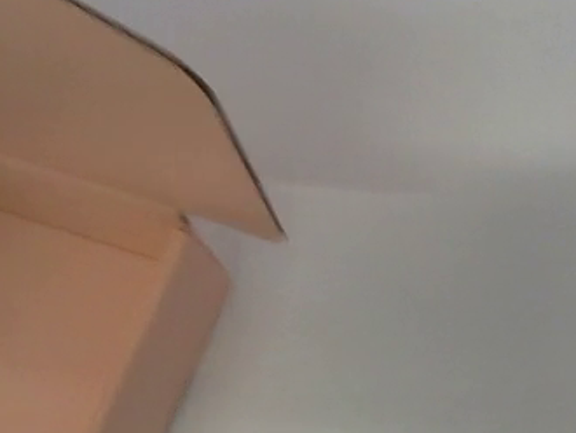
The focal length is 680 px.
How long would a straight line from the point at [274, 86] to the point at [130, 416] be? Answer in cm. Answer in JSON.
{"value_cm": 13.1}
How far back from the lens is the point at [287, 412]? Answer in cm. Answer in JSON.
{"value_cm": 21.4}
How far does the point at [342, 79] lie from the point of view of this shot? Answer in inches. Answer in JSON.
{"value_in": 10.1}
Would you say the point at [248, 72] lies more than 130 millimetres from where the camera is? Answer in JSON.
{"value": true}
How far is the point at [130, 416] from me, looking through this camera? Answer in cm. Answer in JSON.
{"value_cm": 19.4}
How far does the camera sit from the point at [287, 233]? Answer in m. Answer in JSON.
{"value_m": 0.238}
